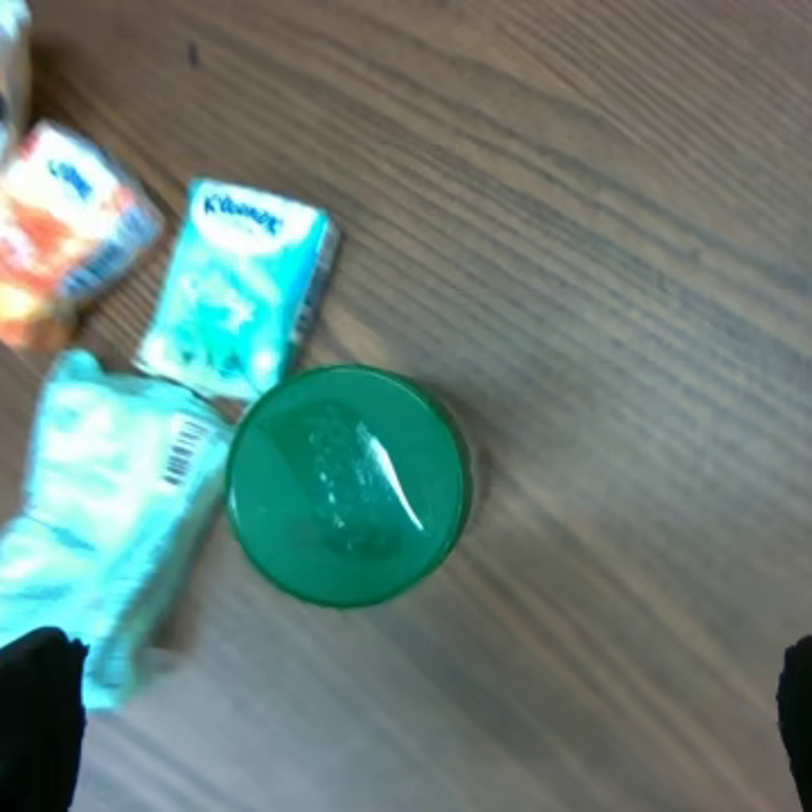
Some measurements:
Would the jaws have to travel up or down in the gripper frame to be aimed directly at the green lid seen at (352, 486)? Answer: To aim directly at the green lid seen at (352, 486), the end effector must shift, in its own frame, down.
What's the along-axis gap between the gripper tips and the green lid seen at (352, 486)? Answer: Approximately 0.095 m.
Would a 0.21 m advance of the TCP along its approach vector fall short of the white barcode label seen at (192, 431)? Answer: nope
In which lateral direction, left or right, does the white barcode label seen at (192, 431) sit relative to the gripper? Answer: Should be left.
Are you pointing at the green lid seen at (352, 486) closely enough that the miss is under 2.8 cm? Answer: nope
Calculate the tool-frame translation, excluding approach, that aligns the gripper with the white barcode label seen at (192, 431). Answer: You'd move 0.094 m to the left and 0.049 m down.
